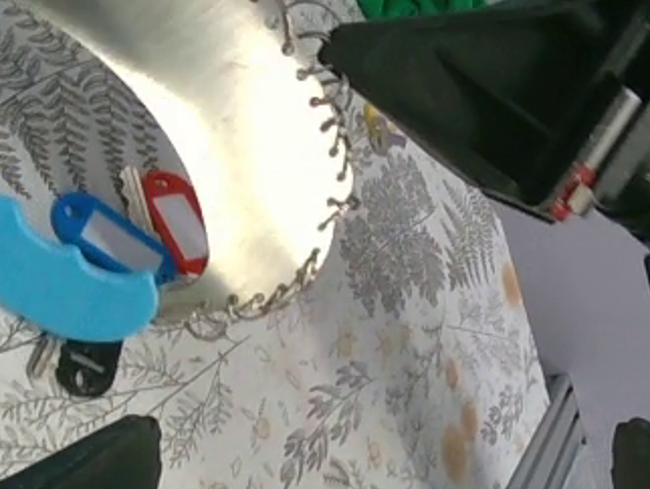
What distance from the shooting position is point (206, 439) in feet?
1.028

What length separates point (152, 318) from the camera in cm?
28.4

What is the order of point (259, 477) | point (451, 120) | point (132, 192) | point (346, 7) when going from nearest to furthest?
point (451, 120) < point (132, 192) < point (259, 477) < point (346, 7)

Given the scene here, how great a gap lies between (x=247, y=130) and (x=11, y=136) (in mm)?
79

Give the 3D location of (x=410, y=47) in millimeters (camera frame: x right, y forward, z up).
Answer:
(28, 256, 62)

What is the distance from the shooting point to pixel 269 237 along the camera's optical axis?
272 mm

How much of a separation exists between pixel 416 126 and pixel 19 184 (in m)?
0.131

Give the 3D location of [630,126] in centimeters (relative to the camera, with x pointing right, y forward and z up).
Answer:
(10.1, 25.7, 3.9)

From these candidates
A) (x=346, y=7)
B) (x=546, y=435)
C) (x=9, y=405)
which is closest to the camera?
(x=9, y=405)

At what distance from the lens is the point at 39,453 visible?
0.814 feet

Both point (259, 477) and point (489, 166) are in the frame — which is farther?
point (259, 477)

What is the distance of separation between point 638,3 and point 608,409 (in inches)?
23.48

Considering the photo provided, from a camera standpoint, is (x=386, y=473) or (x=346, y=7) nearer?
(x=386, y=473)

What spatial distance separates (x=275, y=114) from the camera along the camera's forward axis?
0.843 feet

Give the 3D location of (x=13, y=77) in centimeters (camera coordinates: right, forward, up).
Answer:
(-10.3, 27.8, 5.4)

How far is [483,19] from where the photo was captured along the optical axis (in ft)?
0.848

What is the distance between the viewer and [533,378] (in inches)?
27.08

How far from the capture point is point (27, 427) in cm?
24.7

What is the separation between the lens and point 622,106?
25.6cm

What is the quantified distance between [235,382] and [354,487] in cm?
10.3

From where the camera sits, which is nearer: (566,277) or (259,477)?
(259,477)

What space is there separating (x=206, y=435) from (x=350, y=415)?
11.3cm

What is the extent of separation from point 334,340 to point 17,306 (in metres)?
0.193
